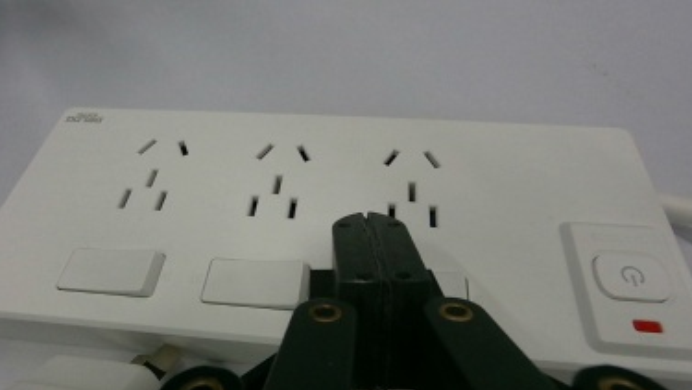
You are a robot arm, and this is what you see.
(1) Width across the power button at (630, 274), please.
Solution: 2 cm
